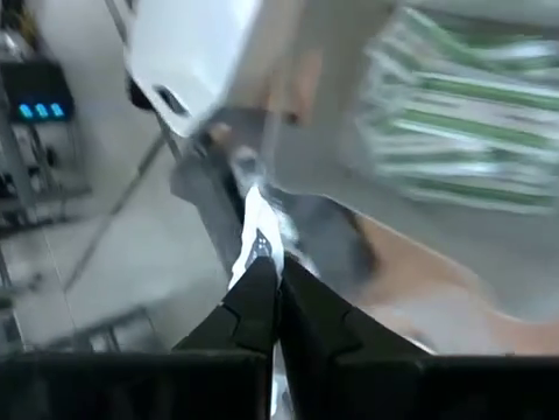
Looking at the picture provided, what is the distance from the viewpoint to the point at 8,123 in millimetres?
2731

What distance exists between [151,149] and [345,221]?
2.075m

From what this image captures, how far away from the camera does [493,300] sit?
19.8cm

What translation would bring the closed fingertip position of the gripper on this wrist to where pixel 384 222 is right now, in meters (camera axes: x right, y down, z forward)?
(0.067, -0.012, 0.142)

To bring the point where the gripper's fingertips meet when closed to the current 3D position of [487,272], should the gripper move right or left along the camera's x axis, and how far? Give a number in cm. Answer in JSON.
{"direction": "right", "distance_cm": 11.3}

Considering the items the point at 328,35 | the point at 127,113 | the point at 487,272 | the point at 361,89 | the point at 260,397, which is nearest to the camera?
the point at 260,397

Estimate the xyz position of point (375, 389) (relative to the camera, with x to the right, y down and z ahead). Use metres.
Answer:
(0.012, 0.023, 0.049)

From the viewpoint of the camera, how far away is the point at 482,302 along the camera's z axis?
279 millimetres

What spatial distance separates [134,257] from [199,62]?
99.33 inches

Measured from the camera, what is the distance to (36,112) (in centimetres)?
278.4

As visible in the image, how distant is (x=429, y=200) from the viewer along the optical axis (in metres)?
0.278

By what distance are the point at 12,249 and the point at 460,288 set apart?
343.2 centimetres

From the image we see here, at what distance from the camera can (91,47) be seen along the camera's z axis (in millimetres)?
2523

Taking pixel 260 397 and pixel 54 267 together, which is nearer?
pixel 260 397

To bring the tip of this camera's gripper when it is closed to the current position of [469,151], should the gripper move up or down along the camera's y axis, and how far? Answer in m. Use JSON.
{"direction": "up", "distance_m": 0.056}

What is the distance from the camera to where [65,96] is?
9.579ft

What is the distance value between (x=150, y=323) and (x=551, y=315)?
273.2cm

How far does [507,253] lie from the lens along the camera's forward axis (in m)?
0.232

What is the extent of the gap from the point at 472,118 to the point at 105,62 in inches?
106.08

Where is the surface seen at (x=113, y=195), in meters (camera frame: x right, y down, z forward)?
(-1.256, -0.111, 2.759)

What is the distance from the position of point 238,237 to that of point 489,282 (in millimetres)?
258

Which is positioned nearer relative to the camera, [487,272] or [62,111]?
[487,272]

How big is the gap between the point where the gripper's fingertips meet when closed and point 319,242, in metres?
0.243

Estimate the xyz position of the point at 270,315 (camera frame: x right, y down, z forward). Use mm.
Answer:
(-2, 20, 71)

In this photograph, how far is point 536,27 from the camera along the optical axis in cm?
21.3

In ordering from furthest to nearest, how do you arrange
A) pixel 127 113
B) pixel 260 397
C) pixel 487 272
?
pixel 127 113, pixel 487 272, pixel 260 397
